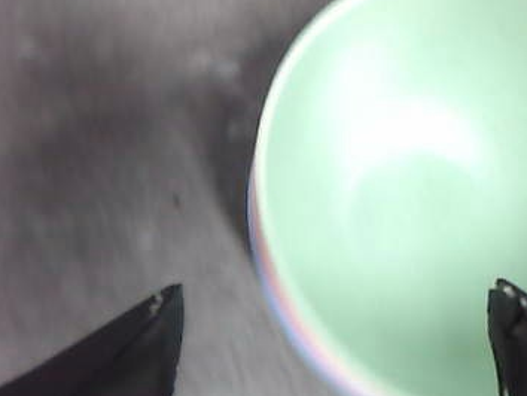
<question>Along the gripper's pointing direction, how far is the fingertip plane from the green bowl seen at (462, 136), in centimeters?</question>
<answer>About 17.8 centimeters.</answer>
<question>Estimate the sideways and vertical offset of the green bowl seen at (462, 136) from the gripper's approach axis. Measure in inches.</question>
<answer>The alignment correction needed for the green bowl seen at (462, 136) in the gripper's own frame is 2.2 inches to the right and 0.9 inches down.</answer>
